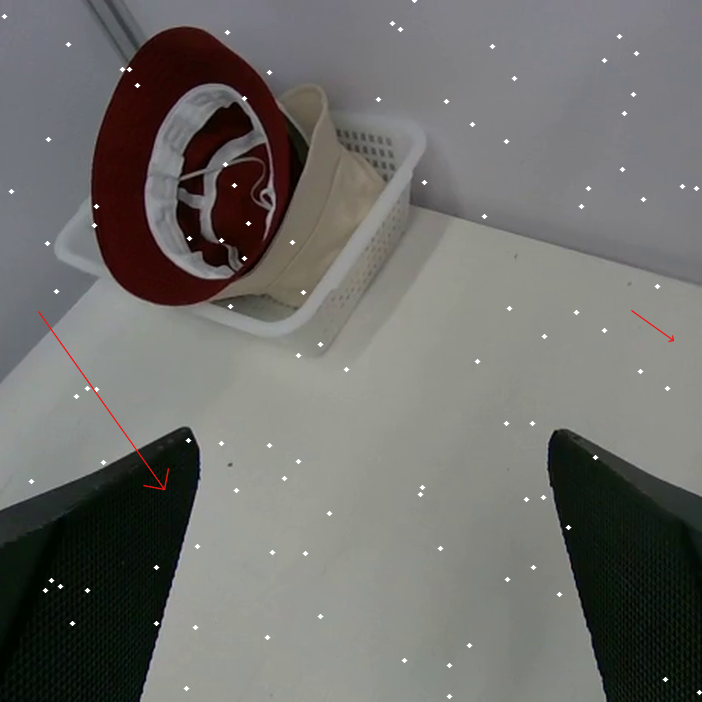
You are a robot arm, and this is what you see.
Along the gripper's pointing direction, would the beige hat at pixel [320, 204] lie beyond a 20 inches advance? No
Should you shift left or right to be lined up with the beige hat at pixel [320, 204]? left
